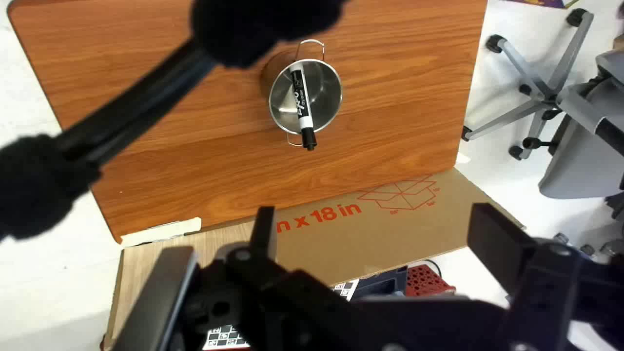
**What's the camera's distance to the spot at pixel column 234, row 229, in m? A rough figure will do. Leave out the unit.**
0.59

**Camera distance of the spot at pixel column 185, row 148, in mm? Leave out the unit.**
506

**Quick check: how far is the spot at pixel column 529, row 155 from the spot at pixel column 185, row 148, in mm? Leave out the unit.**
1729

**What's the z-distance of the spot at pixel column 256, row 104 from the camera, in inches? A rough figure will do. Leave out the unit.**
20

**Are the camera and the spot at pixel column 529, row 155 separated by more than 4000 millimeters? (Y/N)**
N.

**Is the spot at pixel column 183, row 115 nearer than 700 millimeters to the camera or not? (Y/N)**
Y.

